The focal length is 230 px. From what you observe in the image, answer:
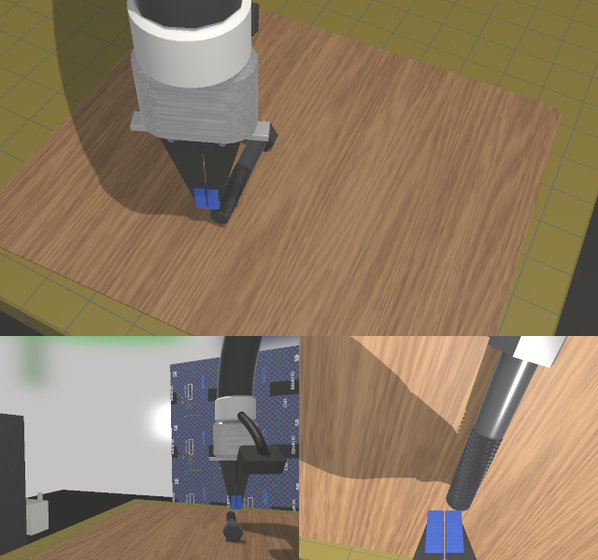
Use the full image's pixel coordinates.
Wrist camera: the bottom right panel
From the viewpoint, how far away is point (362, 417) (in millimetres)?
119

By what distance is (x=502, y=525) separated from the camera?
172mm

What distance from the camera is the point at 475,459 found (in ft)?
0.37

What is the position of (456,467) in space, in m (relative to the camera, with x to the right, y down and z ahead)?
(0.005, 0.012, 0.139)

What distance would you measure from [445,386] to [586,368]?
6.6cm

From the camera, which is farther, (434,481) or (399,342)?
(434,481)

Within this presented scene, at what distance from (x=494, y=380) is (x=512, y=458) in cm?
5.8

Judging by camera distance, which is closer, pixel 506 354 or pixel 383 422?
pixel 506 354

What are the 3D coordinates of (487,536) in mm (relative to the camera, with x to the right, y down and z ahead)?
(31, 69, 179)

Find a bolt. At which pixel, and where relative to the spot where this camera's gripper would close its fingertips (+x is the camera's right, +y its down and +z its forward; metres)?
[499,408], offset (0.024, -0.053, -0.031)

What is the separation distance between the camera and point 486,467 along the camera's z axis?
0.12m

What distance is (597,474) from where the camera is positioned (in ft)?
0.47

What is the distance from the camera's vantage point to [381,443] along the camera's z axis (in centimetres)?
12.8

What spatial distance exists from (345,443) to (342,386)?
0.03 metres

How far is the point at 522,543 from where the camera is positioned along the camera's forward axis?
0.610 ft

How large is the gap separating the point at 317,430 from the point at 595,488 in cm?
17.4

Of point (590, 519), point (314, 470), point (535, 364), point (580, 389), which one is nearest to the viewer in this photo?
point (535, 364)

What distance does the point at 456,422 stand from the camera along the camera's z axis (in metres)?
0.12
